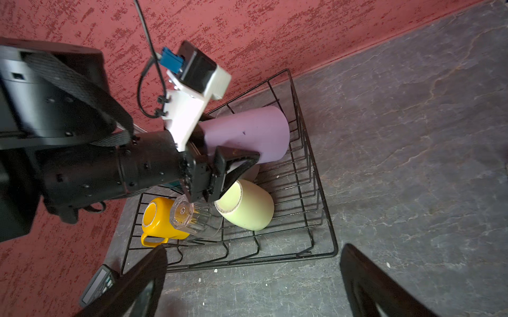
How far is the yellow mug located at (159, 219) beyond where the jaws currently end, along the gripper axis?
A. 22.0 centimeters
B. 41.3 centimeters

A

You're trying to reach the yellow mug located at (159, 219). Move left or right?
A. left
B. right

A

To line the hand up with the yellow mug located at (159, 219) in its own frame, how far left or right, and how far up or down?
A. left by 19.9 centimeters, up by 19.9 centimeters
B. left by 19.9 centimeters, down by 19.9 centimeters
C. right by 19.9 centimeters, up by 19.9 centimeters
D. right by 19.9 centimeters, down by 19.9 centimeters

B

